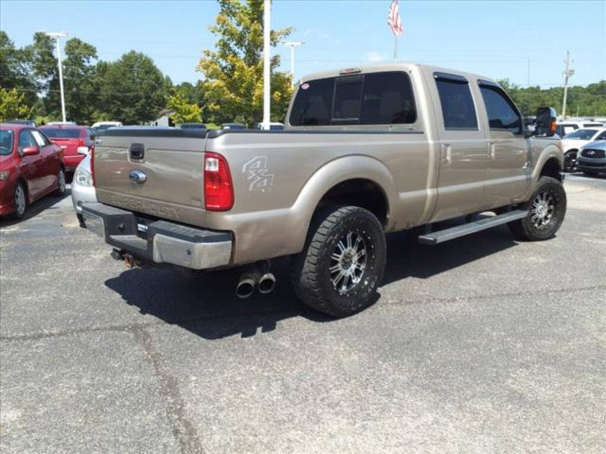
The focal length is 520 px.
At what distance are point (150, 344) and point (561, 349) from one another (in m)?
2.91

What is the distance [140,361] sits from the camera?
135 inches

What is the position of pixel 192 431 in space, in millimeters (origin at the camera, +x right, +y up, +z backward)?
(-568, -1050, -2660)

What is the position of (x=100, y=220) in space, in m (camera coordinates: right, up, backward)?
(-1.55, 0.05, -4.00)

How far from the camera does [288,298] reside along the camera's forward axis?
4.69 meters

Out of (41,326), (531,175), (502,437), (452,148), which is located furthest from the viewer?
(531,175)

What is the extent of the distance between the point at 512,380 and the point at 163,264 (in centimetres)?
241

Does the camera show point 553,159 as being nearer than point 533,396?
No

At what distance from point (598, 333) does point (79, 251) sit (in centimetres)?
551

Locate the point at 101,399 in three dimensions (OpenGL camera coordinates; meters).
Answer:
(-1.15, -0.99, -2.97)

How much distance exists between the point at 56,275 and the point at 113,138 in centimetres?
199

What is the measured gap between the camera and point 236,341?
12.3 ft

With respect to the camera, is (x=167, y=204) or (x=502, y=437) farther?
(x=167, y=204)

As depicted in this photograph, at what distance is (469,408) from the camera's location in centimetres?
288

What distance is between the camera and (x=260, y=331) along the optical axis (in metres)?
3.95

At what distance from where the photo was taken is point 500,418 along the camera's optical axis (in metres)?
2.79

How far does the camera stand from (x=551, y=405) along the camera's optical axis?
2.92 m

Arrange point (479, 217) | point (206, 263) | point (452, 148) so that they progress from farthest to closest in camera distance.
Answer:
point (479, 217) → point (452, 148) → point (206, 263)

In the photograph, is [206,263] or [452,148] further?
[452,148]

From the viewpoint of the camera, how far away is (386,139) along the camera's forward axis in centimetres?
427

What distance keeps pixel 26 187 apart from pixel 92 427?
719 centimetres

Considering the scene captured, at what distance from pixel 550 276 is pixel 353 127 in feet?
8.43

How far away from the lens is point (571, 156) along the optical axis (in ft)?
59.6
